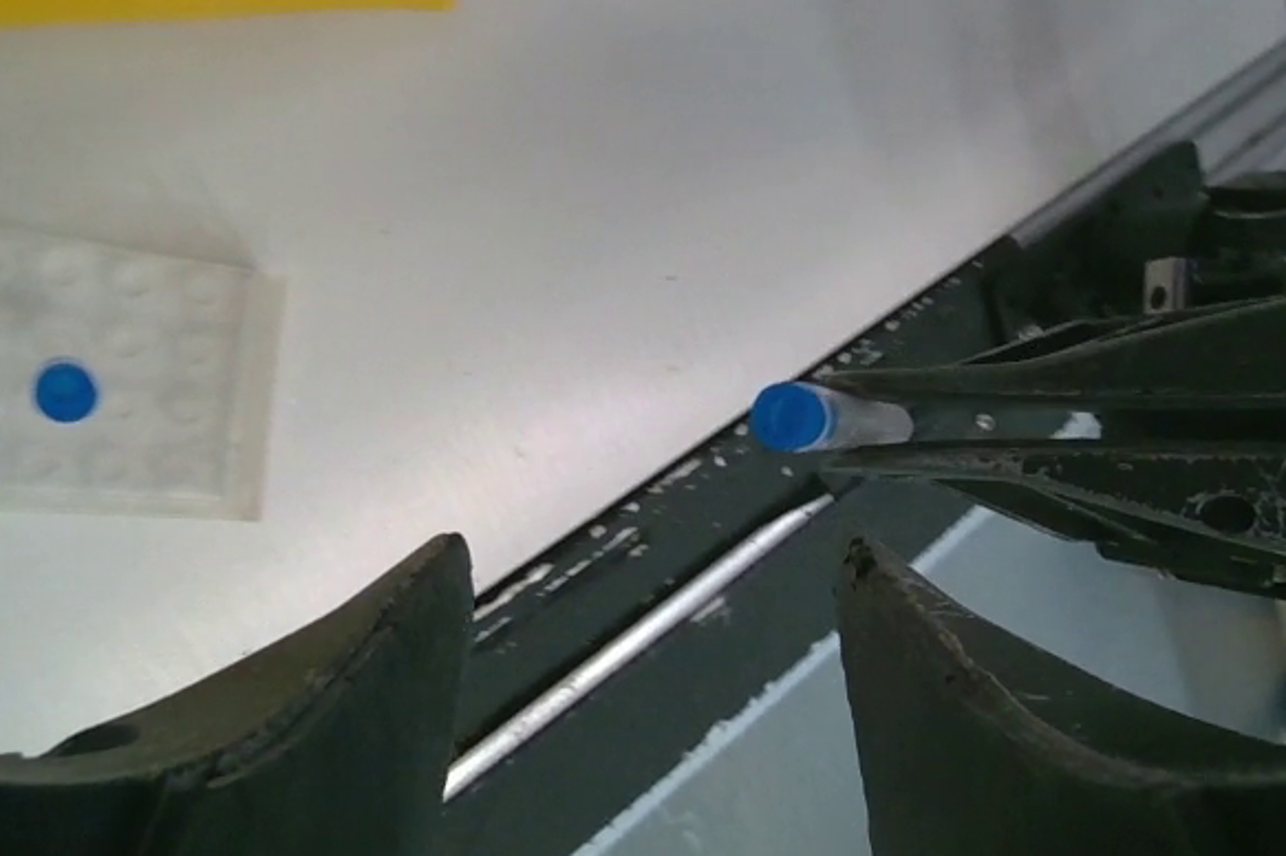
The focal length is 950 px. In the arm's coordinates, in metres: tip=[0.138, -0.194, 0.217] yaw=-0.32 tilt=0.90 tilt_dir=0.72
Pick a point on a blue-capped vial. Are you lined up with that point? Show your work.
Blue-capped vial: at (804, 415)
Where the gripper would land, going straight down: (330, 419)
Offset right in the image ≈ 0.043 m
Offset up in the image ≈ 0.016 m
Image right, in the arm's axes = (cos(yaw), sin(yaw)) = (cos(-0.32), sin(-0.32)) = (0.949, -0.315)
Image up, in the arm's axes = (-sin(yaw), cos(yaw)) = (0.315, 0.949)
Move = offset right × image right + offset up × image up = 0.043 × (0.949, -0.315) + 0.016 × (0.315, 0.949) = (0.046, 0.002) m
Target = tip + move = (0.138, -0.194) + (0.046, 0.002) = (0.184, -0.192) m
Distance to move = √(0.046² + 0.002²) = 0.046 m
Lined up (within 0.02 m)? 0.046 ≥ 0.02, so no
